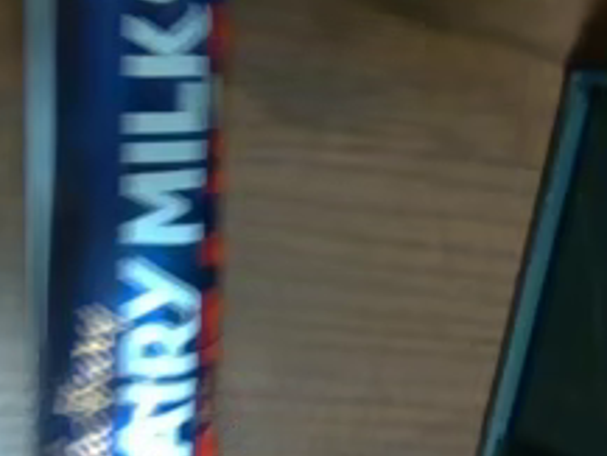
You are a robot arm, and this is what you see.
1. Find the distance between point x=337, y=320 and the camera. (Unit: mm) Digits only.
165
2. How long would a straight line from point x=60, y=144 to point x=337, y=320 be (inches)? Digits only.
2.5
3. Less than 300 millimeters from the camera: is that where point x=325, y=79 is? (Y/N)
Y
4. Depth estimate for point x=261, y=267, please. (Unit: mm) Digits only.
157
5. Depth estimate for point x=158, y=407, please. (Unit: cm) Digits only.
12.8
